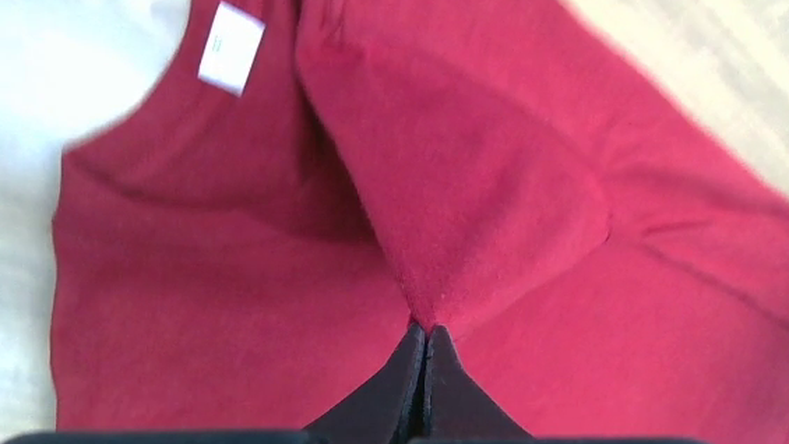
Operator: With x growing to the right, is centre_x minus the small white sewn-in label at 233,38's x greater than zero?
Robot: Yes.
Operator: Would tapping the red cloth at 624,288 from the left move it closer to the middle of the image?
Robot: No.
